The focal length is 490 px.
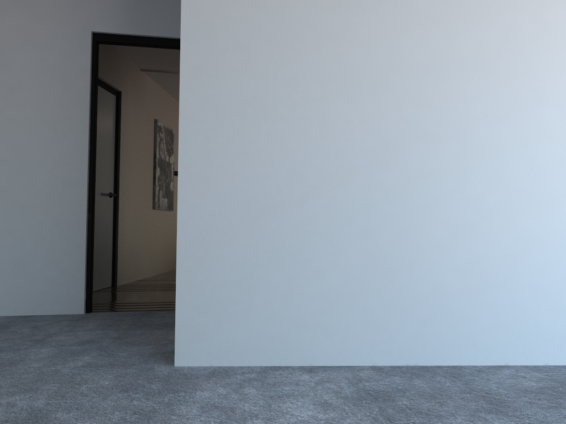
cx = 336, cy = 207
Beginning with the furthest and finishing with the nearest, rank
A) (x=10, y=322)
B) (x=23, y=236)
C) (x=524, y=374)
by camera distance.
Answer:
(x=23, y=236) → (x=10, y=322) → (x=524, y=374)

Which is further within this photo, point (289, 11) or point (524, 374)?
point (289, 11)

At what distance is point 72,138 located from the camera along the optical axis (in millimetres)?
3569

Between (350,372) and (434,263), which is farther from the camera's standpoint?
(434,263)

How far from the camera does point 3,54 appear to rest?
350cm

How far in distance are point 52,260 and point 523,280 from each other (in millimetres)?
3176

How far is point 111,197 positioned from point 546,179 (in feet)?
14.4

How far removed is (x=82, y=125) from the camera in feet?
11.8

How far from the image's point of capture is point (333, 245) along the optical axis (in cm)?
228

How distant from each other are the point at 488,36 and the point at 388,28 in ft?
1.58

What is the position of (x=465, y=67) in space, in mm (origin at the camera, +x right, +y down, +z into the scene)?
(621, -673, 2333)

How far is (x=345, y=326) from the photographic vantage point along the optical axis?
89.2 inches

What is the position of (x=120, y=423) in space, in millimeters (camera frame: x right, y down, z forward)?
(-707, 706, 1588)

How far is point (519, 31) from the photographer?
2.35 meters

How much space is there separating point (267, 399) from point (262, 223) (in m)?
0.80

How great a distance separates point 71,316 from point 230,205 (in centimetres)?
198

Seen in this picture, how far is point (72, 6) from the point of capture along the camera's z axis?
3603 millimetres

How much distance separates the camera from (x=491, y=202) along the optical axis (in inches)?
90.9

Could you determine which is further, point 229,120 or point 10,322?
point 10,322

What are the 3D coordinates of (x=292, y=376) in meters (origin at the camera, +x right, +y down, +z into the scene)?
(-0.19, 0.73, 2.09)

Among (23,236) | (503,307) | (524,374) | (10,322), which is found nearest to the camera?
(524,374)

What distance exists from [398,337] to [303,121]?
43.6 inches

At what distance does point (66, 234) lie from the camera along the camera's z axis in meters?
3.54
